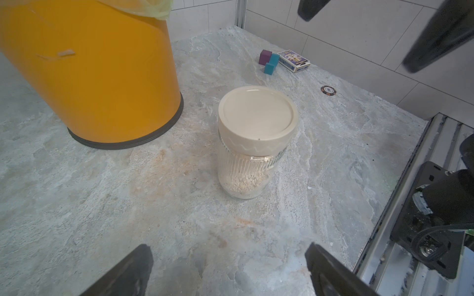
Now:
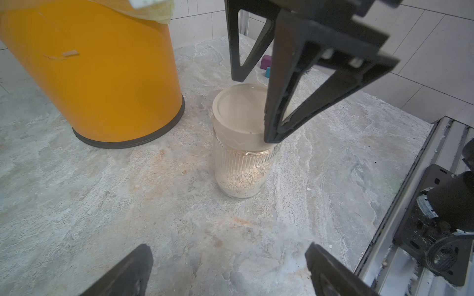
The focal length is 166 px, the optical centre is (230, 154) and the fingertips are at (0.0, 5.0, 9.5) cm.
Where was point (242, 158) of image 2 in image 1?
[247, 162]
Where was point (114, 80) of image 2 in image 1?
[112, 80]
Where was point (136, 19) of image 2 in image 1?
[135, 16]
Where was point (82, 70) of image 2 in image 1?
[78, 70]
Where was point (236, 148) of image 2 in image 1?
[242, 153]
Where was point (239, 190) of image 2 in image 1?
[242, 192]
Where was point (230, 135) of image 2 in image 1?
[238, 141]
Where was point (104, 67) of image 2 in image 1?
[101, 67]
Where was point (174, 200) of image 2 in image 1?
[177, 201]
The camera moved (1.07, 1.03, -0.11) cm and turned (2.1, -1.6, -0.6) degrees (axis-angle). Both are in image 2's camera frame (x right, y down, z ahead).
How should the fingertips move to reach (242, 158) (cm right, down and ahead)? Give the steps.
In image 1: (247, 162)
Lens distortion: small
Corrected for the turn = (247, 162) rotated by (-2.1, 1.6, 0.6) degrees = (252, 168)
Shift in x = 252 - 242 = 10 px
Pixels from centre = 252 - 230 = 22 px
Depth = (focal length * move right - pixels from centre * move ahead) / shift = (166 * 1.07 - 22 * (-0.11)) / 10 = (177.62 - (-2.42)) / 10 = 180.04 / 10 = 18.0 cm
Right of the camera = (x - centre x) * depth / focal length = (242 - 230) * 18.0 / 166 = 1.3 cm
Down from the camera = (y - centre y) * depth / focal length = (158 - 154) * 18.0 / 166 = 0.4 cm
Offset = (right, down, depth) - fingertips = (1.3, 0.4, 18.0) - (0.0, 5.0, 9.5) = (1.3, -4.6, 8.5) cm
Would closing now pinch that exact spot? no
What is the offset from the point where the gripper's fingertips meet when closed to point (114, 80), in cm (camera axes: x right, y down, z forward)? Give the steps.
In image 1: (112, 80)
Lens distortion: small
Corrected for the turn = (112, 80) rotated by (-2.1, 1.6, 0.6) degrees = (121, 87)
Shift in x = 121 - 114 = 7 px, too small to triangulate
Depth by eye ≈ 23.0 cm
Right of the camera ≈ -16.1 cm
Down from the camera ≈ -9.7 cm
Offset = (right, down, depth) - fingertips = (-16.1, -9.7, 23.0) - (0.0, 5.0, 9.5) = (-16.1, -14.7, 13.5) cm
Would closing now pinch that exact spot? no
